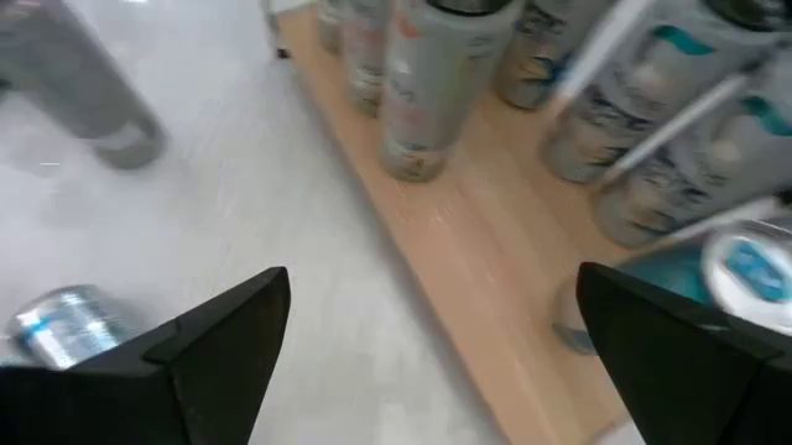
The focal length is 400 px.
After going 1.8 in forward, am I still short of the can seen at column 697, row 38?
Yes.

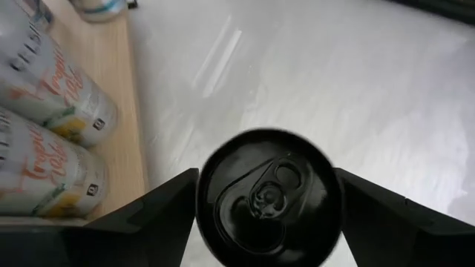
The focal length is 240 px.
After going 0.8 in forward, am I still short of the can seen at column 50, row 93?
Yes.

